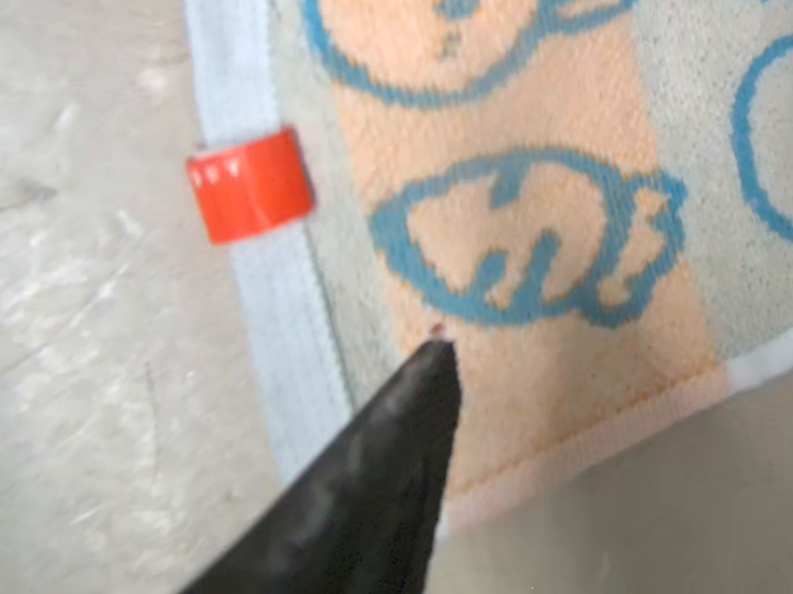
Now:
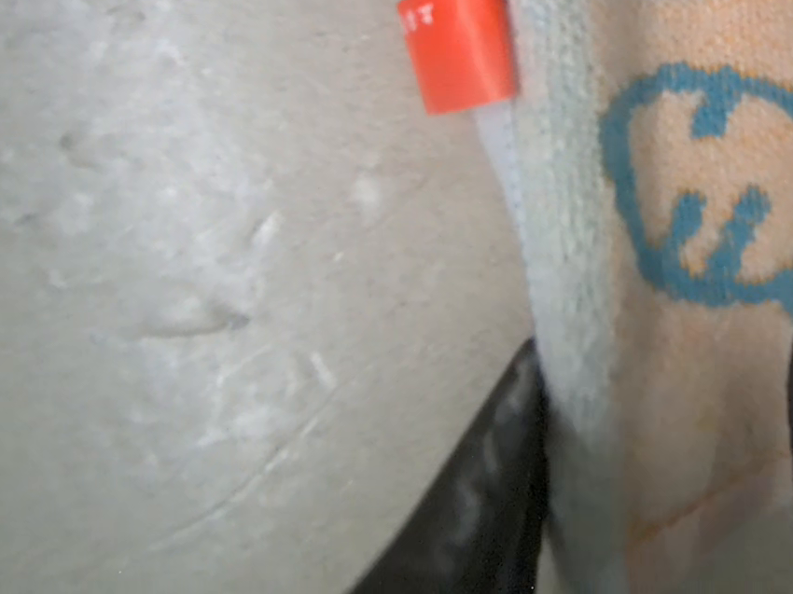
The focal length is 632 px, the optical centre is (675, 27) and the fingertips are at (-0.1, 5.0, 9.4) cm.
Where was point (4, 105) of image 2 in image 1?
out of view
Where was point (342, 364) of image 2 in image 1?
[146, 216]
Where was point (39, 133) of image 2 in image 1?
out of view
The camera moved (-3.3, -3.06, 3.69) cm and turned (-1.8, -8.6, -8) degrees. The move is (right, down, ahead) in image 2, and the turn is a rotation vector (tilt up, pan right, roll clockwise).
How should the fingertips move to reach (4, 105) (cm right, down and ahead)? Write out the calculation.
In image 1: out of view, so can't triangulate
Depth by eye ~ 8.8 cm
Right of the camera = (x - centre x) * depth / focal length = (4 - 675) * 8.8 / 632 = -9.3 cm
Down from the camera = (y - centre y) * depth / focal length = (105 - 27) * 8.8 / 632 = 1.1 cm
Offset = (right, down, depth) - fingertips = (-9.3, 1.1, 8.8) - (-0.1, 5.0, 9.4) = (-9.2, -3.9, -0.6) cm
Would closing now pinch that exact spot? no
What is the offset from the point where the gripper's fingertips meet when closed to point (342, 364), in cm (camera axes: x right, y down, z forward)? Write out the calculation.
In image 1: (146, 216)
Lens distortion: small
With the camera's turn undone = (146, 216) rotated by (1.8, 8.6, 8) degrees = (276, 115)
Shift in y = 115 - 364 = -249 px
Pixels from centre = 115 - 27 = 88 px
Depth = (focal length * move down - pixels from centre * move ahead) / shift = (632 * (-3.06) - 88 * 3.69) / (-249) = (-1933.92 - 324.72) / (-249) = -2258.64 / (-249) = 9.1 cm
Right of the camera ~ -4.8 cm
Down from the camera ~ 4.5 cm
Offset = (right, down, depth) - fingertips = (-4.8, 4.5, 9.1) - (-0.1, 5.0, 9.4) = (-4.7, -0.5, -0.3) cm
Would closing now pinch that exact spot? maybe
